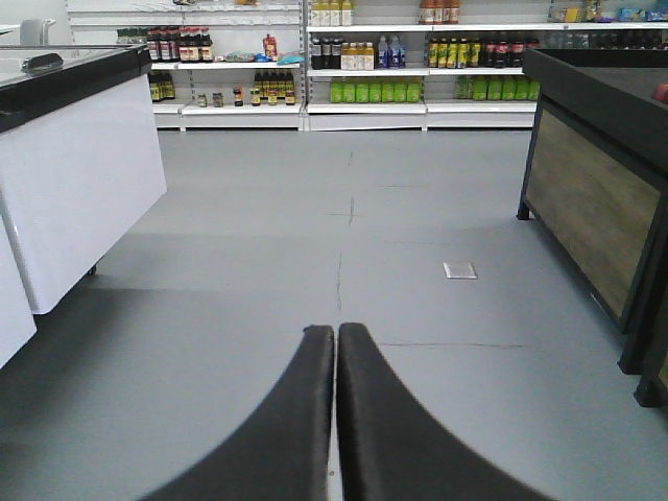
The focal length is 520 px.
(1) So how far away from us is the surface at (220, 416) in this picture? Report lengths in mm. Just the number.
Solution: 1365
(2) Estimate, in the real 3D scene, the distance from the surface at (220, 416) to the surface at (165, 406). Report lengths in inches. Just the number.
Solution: 6.3
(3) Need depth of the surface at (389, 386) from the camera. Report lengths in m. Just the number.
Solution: 0.090
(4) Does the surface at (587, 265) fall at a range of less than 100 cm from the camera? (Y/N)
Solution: N
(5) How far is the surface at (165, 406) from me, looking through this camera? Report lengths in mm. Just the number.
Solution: 1401
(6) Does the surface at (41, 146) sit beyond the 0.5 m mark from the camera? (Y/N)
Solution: Y
